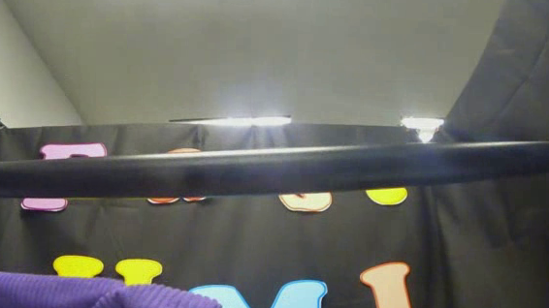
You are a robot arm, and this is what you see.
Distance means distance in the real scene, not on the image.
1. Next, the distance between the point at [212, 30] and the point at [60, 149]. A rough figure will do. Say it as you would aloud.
five feet
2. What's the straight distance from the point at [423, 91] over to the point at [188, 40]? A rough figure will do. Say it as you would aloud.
eight feet
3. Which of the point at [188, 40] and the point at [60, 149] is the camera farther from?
the point at [188, 40]
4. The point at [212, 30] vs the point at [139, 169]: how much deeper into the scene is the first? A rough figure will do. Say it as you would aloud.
six feet
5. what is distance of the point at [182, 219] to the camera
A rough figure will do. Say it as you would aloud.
three feet
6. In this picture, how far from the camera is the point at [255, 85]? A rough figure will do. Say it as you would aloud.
eight feet
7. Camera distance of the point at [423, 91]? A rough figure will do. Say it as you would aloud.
nine feet
